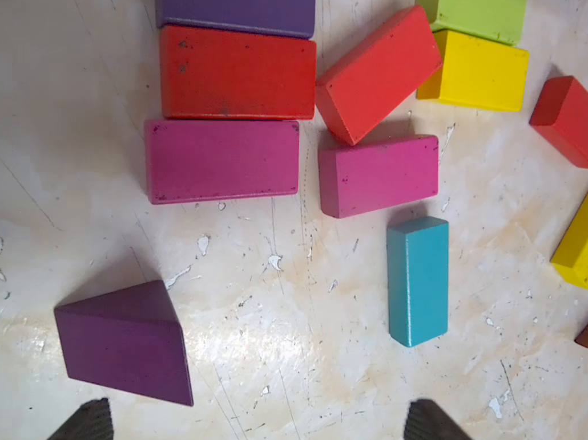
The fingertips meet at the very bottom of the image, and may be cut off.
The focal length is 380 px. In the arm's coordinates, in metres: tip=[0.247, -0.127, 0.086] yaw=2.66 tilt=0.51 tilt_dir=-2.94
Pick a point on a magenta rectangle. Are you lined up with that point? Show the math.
Magenta rectangle: pixel (222, 162)
Spot straight below the gripper: (181, 305)
Gap right in the image ≈ 0.014 m
Gap up in the image ≈ 0.058 m
Image right, in the arm's axes = (cos(yaw), sin(yaw)) = (cos(2.66), sin(2.66)) = (-0.886, 0.463)
Image up, in the arm's axes = (-sin(yaw), cos(yaw)) = (-0.463, -0.886)
Move = gap right * image right + gap up * image up = 0.014 * (-0.886, 0.463) + 0.058 * (-0.463, -0.886) = (-0.039, -0.045) m
Goal = tip + move = (0.247, -0.127) + (-0.039, -0.045) = (0.208, -0.172) m
Length of the move = sqrt((-0.039)^2 + (-0.045)^2) = 0.060 m
Lined up (within 0.02 m)? 0.060 >= 0.02, so no
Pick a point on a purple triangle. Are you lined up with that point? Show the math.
Purple triangle: pixel (124, 341)
Spot straight below the gripper: (181, 305)
Gap right in the image ≈ -0.026 m
Gap up in the image ≈ 0.001 m
Image right, in the arm's axes = (cos(yaw), sin(yaw)) = (cos(2.66), sin(2.66)) = (-0.886, 0.463)
Image up, in the arm's axes = (-sin(yaw), cos(yaw)) = (-0.463, -0.886)
Move = gap right * image right + gap up * image up = -0.026 * (-0.886, 0.463) + 0.001 * (-0.463, -0.886) = (0.023, -0.013) m
Goal = tip + move = (0.247, -0.127) + (0.023, -0.013) = (0.270, -0.140) m
Length of the move = sqrt(0.023^2 + (-0.013)^2) = 0.026 m
Lined up (within 0.02 m)? 0.026 >= 0.02, so no
